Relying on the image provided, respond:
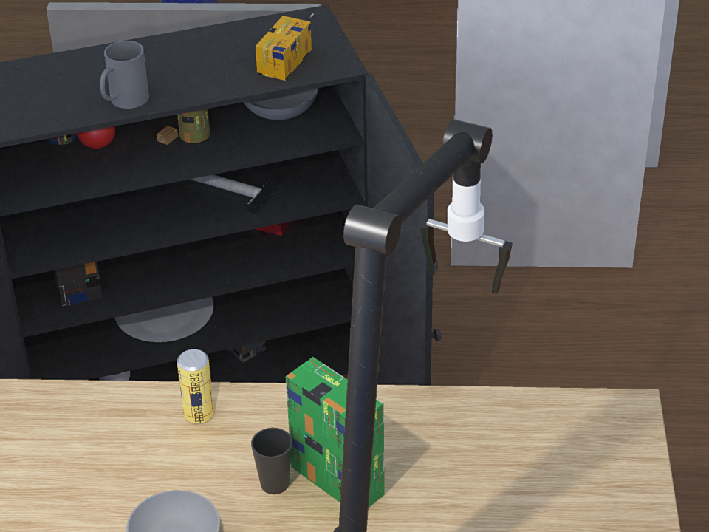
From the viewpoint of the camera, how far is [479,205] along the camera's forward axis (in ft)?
7.779

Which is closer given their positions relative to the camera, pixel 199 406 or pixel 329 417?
pixel 329 417

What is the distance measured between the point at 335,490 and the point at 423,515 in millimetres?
149

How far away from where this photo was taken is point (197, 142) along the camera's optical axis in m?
3.403

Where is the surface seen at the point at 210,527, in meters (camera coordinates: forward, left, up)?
(2.532, 0.232, -0.419)

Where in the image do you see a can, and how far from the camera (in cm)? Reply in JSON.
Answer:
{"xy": [196, 386], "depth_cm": 267.4}

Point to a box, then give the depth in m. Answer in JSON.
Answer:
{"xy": [326, 428], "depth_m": 2.505}

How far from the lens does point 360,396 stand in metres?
2.124

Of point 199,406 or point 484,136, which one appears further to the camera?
point 199,406

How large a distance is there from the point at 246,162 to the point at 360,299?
135.3 centimetres

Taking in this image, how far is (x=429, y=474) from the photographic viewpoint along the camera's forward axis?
2.636 metres

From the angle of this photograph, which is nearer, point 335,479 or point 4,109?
point 335,479

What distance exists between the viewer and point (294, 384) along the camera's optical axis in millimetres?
2510

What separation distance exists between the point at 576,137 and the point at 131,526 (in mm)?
1771

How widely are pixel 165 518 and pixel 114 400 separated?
0.303 meters

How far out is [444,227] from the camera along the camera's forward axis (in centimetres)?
242.2

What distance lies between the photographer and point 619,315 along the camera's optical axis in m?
3.982

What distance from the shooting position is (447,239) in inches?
166.35

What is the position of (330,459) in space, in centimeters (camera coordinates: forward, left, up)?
(254.4, 3.9, -31.2)
